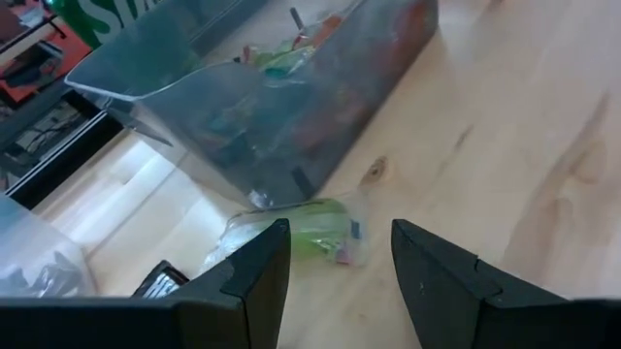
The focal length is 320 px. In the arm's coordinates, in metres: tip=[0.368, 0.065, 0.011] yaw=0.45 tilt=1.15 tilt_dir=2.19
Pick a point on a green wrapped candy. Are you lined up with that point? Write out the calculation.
Green wrapped candy: at (302, 233)
Where the gripper would land if it went straight down: (357, 259)
Error right in the image ≈ -0.021 m
Error up in the image ≈ 0.014 m
Image right, in the arm's axes = (cos(yaw), sin(yaw)) = (cos(0.45), sin(0.45)) = (0.900, 0.435)
Image up, in the arm's axes = (-sin(yaw), cos(yaw)) = (-0.435, 0.900)
Move = error right × image right + error up × image up = -0.021 × (0.900, 0.435) + 0.014 × (-0.435, 0.900) = (-0.025, 0.003) m
Goal = tip + move = (0.368, 0.065) + (-0.025, 0.003) = (0.343, 0.068) m
Distance to move = √((-0.025)² + 0.003²) = 0.025 m
Lined up (within 0.02 m)? 0.025 ≥ 0.02, so no
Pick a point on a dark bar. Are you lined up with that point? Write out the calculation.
Dark bar: at (159, 279)
Where the gripper would land if it went straight down: (357, 259)
Error right in the image ≈ -0.094 m
Error up in the image ≈ 0.005 m (measured parallel to the ground, though from here the point appears below the landing spot)
Image right, in the arm's axes = (cos(yaw), sin(yaw)) = (cos(0.45), sin(0.45)) = (0.900, 0.435)
Image up, in the arm's axes = (-sin(yaw), cos(yaw)) = (-0.435, 0.900)
Move = error right × image right + error up × image up = -0.094 × (0.900, 0.435) + 0.005 × (-0.435, 0.900) = (-0.087, -0.036) m
Goal = tip + move = (0.368, 0.065) + (-0.087, -0.036) = (0.281, 0.029) m
Distance to move = √((-0.087)² + (-0.036)²) = 0.094 m
Lined up (within 0.02 m)? 0.094 ≥ 0.02, so no
